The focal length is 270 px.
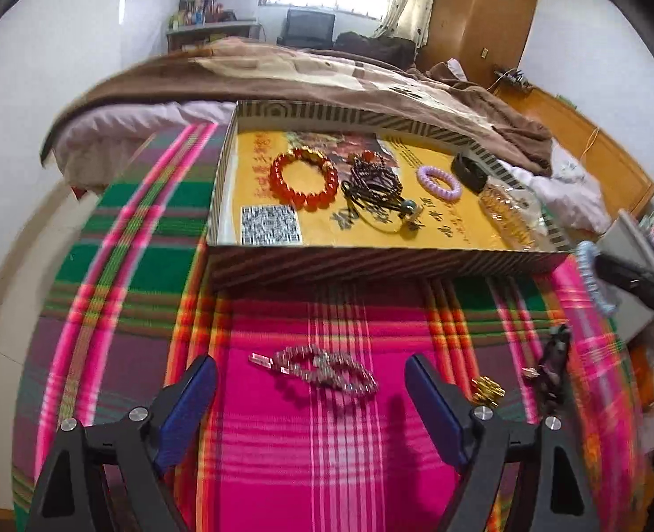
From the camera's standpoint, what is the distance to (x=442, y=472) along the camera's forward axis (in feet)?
0.317

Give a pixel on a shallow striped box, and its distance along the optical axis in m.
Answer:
(360, 267), 0.146 m

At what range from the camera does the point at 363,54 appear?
1.704 metres

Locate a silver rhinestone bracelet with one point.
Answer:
(325, 371)

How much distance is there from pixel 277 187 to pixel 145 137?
16.26 inches

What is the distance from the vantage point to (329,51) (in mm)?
1330

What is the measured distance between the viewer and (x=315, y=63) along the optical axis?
79.4cm

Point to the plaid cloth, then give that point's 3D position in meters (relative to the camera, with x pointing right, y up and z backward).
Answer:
[338,460], at (0.006, -0.084, -0.097)

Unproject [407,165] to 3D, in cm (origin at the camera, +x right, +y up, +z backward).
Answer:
(8.7, 10.9, -27.4)

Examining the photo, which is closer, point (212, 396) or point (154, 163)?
point (212, 396)

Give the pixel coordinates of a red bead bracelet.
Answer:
(305, 179)

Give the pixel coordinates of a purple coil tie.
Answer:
(439,180)

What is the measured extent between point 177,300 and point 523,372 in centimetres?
22.3

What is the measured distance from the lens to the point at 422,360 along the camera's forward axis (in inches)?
4.06

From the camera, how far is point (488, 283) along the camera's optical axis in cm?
18.8

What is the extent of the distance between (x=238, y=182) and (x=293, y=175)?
4.6 centimetres

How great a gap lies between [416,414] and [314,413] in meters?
0.052

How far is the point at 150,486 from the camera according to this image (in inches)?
1.45

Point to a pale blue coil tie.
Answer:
(594, 282)

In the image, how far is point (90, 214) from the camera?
0.159 metres

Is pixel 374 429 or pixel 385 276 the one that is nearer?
pixel 374 429

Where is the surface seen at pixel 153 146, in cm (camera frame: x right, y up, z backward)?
(-18.7, 13.5, -23.6)

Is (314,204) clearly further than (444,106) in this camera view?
No
